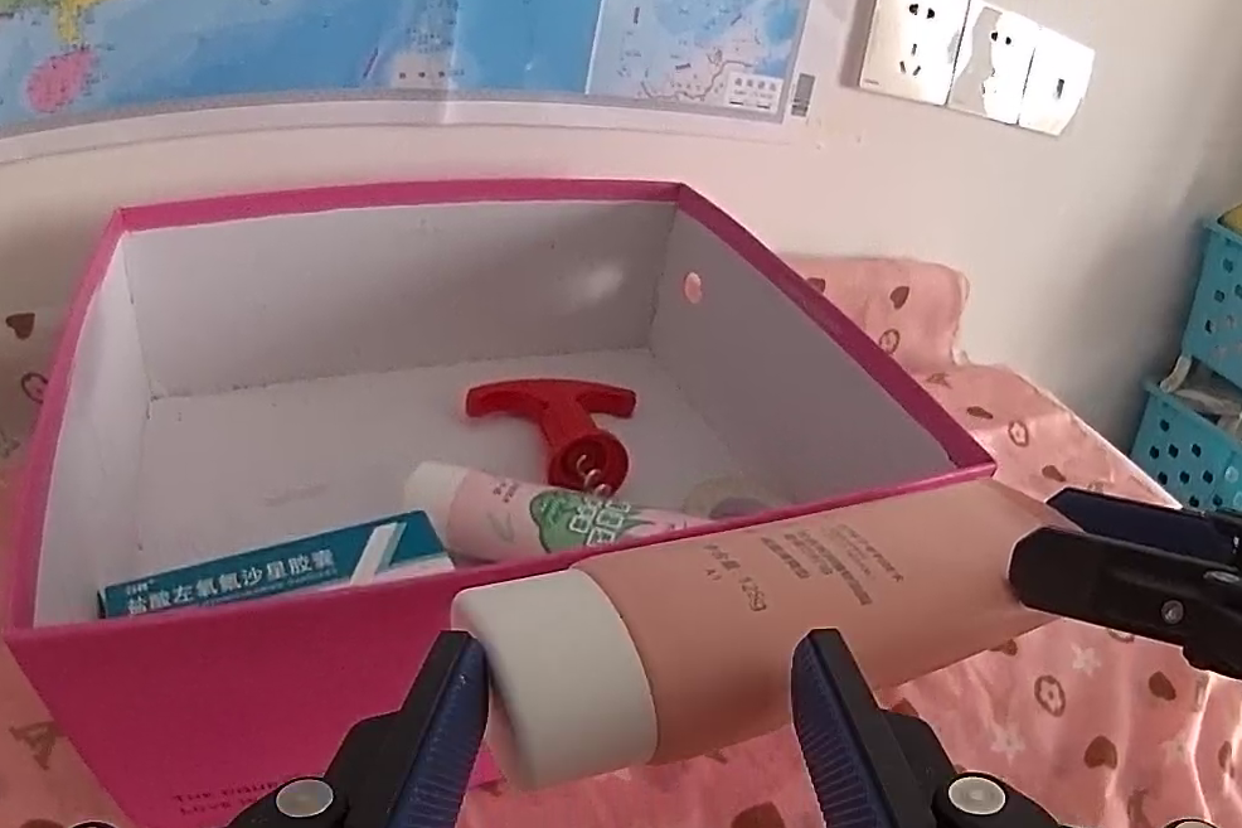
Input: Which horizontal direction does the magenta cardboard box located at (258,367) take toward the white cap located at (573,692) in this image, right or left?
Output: Right
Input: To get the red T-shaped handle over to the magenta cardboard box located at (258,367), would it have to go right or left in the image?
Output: Left
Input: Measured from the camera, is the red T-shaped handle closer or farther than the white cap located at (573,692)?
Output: Farther
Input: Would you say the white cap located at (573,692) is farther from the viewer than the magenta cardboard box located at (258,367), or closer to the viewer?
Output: Closer
